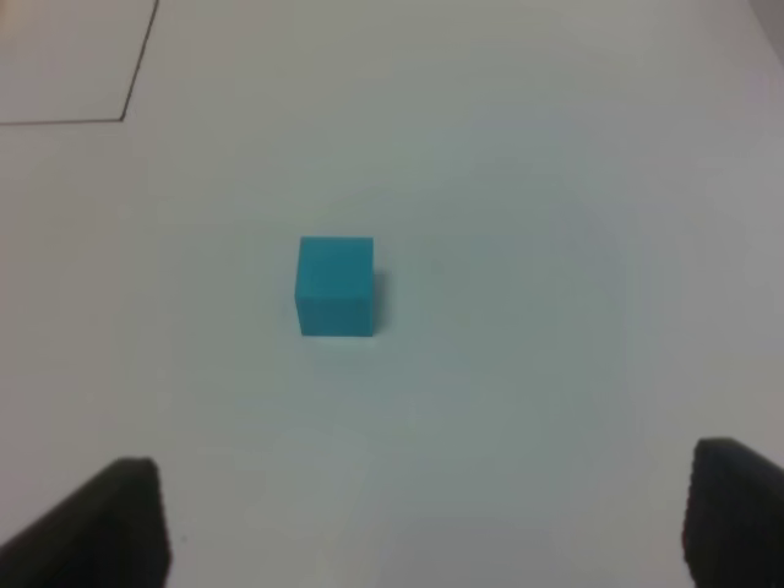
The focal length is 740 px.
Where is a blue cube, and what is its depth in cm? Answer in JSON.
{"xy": [337, 286], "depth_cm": 35.8}
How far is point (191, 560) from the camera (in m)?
0.316
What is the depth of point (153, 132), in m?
0.501
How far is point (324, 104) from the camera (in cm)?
51.8
